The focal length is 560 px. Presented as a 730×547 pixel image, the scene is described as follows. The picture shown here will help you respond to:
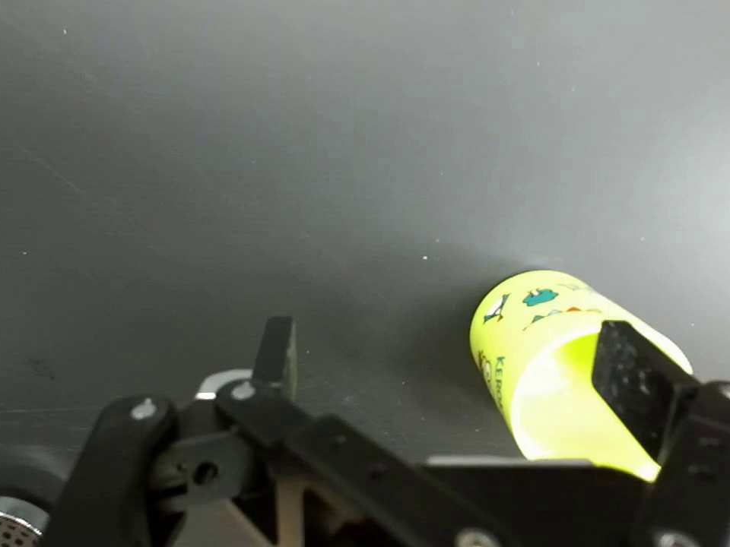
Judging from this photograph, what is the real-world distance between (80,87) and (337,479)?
1.001ft

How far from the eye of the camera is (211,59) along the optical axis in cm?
30.7

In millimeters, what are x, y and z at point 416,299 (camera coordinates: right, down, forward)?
(32, 16, 351)

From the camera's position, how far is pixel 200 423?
11.2cm

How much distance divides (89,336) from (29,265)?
5.6 centimetres

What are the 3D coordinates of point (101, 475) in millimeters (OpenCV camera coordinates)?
(-42, 33, 88)

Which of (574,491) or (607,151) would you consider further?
(607,151)

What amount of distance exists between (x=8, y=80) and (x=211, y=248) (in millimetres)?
144

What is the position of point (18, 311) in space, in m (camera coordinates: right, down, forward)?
(-0.218, 0.024, 0.344)

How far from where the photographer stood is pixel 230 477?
0.115 metres

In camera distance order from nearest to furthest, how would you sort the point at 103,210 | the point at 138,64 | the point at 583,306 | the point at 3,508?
the point at 583,306
the point at 138,64
the point at 103,210
the point at 3,508

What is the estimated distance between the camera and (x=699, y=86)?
0.321m

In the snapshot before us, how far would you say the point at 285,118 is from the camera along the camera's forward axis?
0.317 meters

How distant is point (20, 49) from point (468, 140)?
255 millimetres

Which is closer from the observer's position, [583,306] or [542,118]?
[583,306]

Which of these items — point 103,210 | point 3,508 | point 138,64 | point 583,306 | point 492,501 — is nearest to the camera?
point 492,501

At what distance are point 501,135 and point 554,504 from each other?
10.56 inches

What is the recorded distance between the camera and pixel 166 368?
358 mm

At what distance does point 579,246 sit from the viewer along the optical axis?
345 millimetres

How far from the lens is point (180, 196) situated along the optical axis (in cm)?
32.7

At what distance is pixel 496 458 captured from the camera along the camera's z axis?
15.16 inches

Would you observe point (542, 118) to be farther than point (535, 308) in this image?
Yes

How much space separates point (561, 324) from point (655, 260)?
4.85 inches
